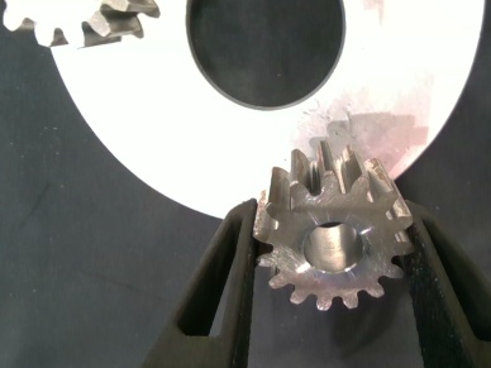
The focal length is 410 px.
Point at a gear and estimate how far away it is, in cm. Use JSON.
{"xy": [334, 215], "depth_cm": 9.8}
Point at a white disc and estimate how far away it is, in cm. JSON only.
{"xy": [201, 144], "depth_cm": 14.6}
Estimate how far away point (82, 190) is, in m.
0.158
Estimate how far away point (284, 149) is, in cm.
14.8
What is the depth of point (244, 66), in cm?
13.7
